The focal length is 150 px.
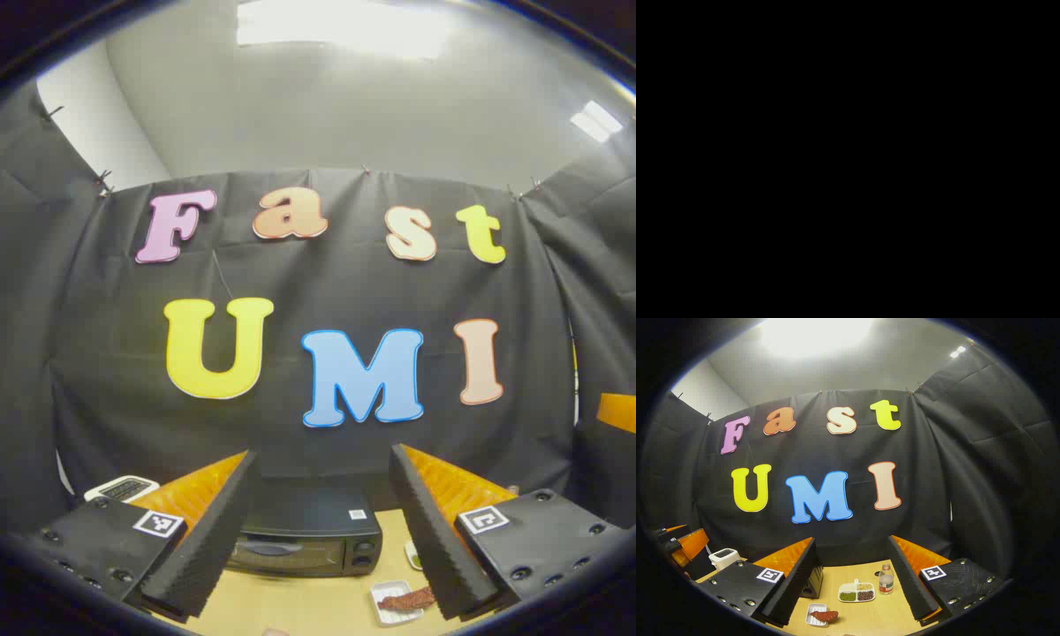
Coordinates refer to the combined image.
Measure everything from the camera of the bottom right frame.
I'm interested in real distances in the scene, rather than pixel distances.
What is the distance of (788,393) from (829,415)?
115.3 centimetres

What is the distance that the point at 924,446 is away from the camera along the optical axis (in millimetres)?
764

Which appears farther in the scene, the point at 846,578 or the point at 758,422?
the point at 758,422

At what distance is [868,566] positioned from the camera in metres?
0.627

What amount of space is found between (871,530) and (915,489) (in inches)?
14.37

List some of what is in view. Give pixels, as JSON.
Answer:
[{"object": "small white tray", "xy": [817, 608]}]

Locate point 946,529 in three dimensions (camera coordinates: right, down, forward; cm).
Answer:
(60.7, 36.0, 65.1)

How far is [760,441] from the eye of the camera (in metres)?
0.727

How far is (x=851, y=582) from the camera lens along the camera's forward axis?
0.498 meters

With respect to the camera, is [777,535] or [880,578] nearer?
[880,578]

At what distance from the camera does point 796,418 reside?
77.7 cm

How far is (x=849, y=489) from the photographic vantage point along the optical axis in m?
0.738

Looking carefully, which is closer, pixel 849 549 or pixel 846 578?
pixel 846 578

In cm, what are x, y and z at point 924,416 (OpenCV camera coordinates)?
(52.7, -47.6, 78.5)

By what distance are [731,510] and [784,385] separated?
182.1cm

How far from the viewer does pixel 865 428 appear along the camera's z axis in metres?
0.801

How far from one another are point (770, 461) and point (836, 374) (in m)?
1.495

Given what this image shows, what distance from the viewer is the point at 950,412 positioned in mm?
564
